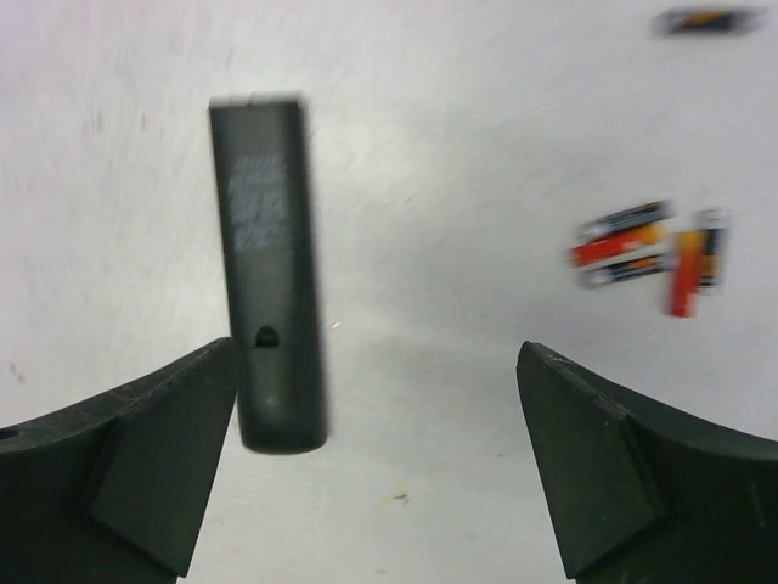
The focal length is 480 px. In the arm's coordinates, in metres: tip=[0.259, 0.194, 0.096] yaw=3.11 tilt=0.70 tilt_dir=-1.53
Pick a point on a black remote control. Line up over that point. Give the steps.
Black remote control: pixel (265, 212)
Spot straight below the gripper: (391, 292)
Gap right in the picture ≈ -0.062 m
Gap up in the picture ≈ 0.041 m
Picture right, in the arm's axes = (cos(yaw), sin(yaw)) = (cos(3.11), sin(3.11)) = (-1.000, 0.032)
Picture up, in the arm's axes = (-sin(yaw), cos(yaw)) = (-0.032, -1.000)
Move = gap right × picture right + gap up × picture up = -0.062 × (-1.000, 0.032) + 0.041 × (-0.032, -1.000) = (0.061, -0.043) m
Target = tip + move = (0.259, 0.194) + (0.061, -0.043) = (0.320, 0.151) m
Length of the move = √(0.061² + (-0.043)²) = 0.075 m
Already lined up (within 0.02 m)? 0.075 ≥ 0.02, so no
